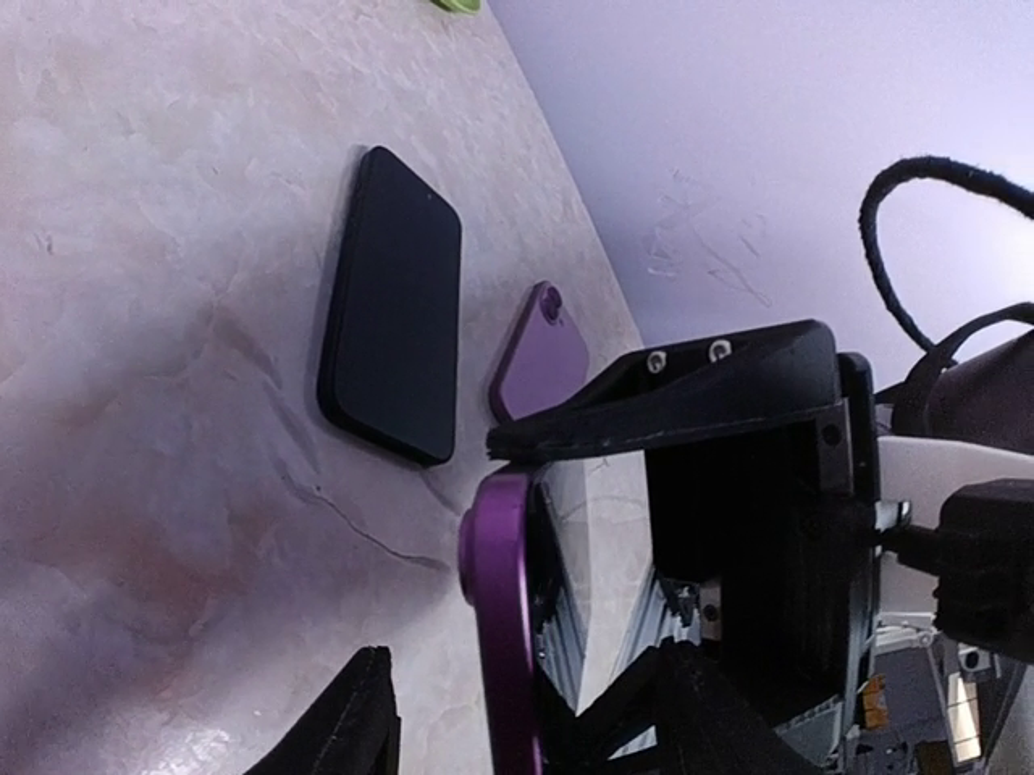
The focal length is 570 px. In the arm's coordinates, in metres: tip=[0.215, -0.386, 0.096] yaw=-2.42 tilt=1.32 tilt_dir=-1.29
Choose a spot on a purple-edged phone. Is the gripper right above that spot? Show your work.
Purple-edged phone: at (525, 525)
Spot straight below the gripper: (250, 674)
Gap right in the picture ≈ -0.023 m, ignoring height (the point only appears right of the landing spot because of the viewpoint)
Gap up in the picture ≈ 0.018 m
Picture right, in the arm's axes = (cos(yaw), sin(yaw)) = (cos(-2.42), sin(-2.42)) = (-0.751, -0.661)
Picture up, in the arm's axes = (-sin(yaw), cos(yaw)) = (0.661, -0.751)
Move = gap right × picture right + gap up × picture up = -0.023 × (-0.751, -0.661) + 0.018 × (0.661, -0.751) = (0.029, 0.002) m
New position = tip + move = (0.215, -0.386) + (0.029, 0.002) = (0.244, -0.384) m
Length of the move = √(0.029² + 0.002²) = 0.029 m
Lined up (within 0.02 m)? 0.029 ≥ 0.02, so no
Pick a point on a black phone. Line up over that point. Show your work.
Black phone: at (385, 386)
Spot straight below the gripper: (250, 674)
Gap right in the picture ≈ 0.032 m
Gap up in the picture ≈ 0.113 m
Picture right, in the arm's axes = (cos(yaw), sin(yaw)) = (cos(-2.42), sin(-2.42)) = (-0.751, -0.661)
Picture up, in the arm's axes = (-sin(yaw), cos(yaw)) = (0.661, -0.751)
Move = gap right × picture right + gap up × picture up = 0.032 × (-0.751, -0.661) + 0.113 × (0.661, -0.751) = (0.051, -0.106) m
New position = tip + move = (0.215, -0.386) + (0.051, -0.106) = (0.266, -0.492) m
Length of the move = √(0.051² + (-0.106)²) = 0.118 m
Lined up before the move (within 0.02 m)? 0.118 ≥ 0.02, so no
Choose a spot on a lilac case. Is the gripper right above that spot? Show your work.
Lilac case: at (543, 367)
Spot straight below the gripper: (250, 674)
Gap right in the picture ≈ 0.157 m
Gap up in the picture ≈ 0.201 m
Picture right, in the arm's axes = (cos(yaw), sin(yaw)) = (cos(-2.42), sin(-2.42)) = (-0.751, -0.661)
Picture up, in the arm's axes = (-sin(yaw), cos(yaw)) = (0.661, -0.751)
Move = gap right × picture right + gap up × picture up = 0.157 × (-0.751, -0.661) + 0.201 × (0.661, -0.751) = (0.015, -0.255) m
New position = tip + move = (0.215, -0.386) + (0.015, -0.255) = (0.230, -0.641) m
Length of the move = √(0.015² + (-0.255)²) = 0.255 m
Lined up (within 0.02 m)? 0.255 ≥ 0.02, so no
